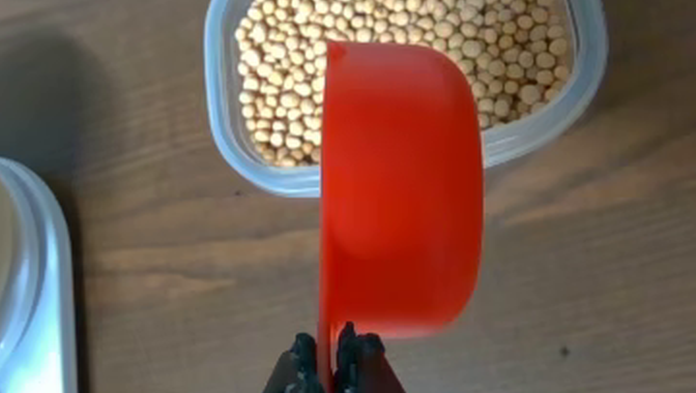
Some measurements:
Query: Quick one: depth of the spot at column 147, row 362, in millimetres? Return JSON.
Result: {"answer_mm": 340}
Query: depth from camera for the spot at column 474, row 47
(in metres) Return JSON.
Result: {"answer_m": 0.259}
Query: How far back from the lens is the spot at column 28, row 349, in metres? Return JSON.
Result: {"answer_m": 0.338}
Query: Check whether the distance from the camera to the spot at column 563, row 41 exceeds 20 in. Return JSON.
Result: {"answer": false}
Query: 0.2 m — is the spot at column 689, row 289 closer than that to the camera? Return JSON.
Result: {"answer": false}
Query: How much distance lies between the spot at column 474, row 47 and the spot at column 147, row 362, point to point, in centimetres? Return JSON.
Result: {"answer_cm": 23.6}
